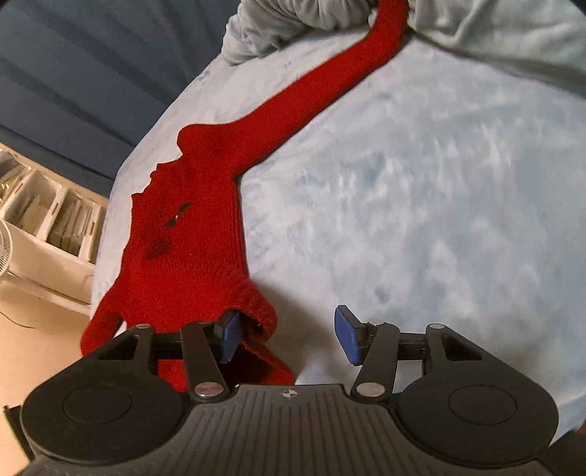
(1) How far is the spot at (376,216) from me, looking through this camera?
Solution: about 0.231 metres
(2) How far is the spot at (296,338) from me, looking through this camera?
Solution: about 0.231 metres
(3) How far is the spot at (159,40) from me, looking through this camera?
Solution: about 0.840 metres
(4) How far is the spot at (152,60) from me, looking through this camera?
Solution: about 0.896 metres
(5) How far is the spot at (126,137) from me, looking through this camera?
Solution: about 1.084 metres
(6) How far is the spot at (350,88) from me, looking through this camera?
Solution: about 0.329 metres
